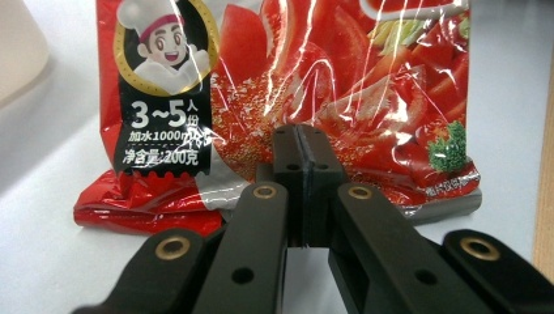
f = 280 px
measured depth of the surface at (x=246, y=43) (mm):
97
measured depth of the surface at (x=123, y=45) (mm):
84
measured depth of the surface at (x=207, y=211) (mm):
95
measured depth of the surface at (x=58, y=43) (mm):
151
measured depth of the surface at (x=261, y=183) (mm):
74
